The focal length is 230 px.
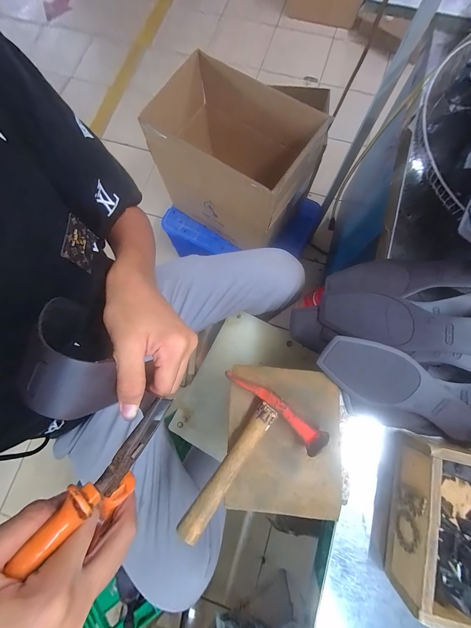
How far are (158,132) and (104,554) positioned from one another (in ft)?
2.691

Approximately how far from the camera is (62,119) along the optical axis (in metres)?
0.235

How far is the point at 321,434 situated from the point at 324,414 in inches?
1.52

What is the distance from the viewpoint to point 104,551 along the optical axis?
0.160 meters

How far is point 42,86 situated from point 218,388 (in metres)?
0.476

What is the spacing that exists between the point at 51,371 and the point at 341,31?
2.408 meters

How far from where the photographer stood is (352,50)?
152.7 centimetres

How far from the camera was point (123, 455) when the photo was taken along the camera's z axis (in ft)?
0.566

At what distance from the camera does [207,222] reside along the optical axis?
91.6 cm

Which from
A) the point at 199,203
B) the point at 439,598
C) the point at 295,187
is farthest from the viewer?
the point at 199,203

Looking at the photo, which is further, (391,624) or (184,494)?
(184,494)

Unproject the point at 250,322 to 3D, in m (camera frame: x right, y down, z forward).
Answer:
(0.032, 0.018, 0.503)

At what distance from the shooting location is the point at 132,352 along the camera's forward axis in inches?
7.38

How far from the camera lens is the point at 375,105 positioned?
1.987ft

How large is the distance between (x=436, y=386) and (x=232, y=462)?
11.19 inches

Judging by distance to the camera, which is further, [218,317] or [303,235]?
[303,235]

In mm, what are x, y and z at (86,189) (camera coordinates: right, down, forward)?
(-179, -149, 279)

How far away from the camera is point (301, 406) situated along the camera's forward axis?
1.048 ft

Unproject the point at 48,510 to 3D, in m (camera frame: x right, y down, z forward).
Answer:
(-0.124, 0.130, 0.154)

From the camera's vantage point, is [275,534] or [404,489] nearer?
[404,489]

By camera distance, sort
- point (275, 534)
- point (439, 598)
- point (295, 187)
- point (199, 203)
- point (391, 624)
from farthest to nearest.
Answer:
point (275, 534) > point (199, 203) > point (295, 187) > point (391, 624) > point (439, 598)

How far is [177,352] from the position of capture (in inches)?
7.74

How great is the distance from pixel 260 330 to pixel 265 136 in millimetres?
713
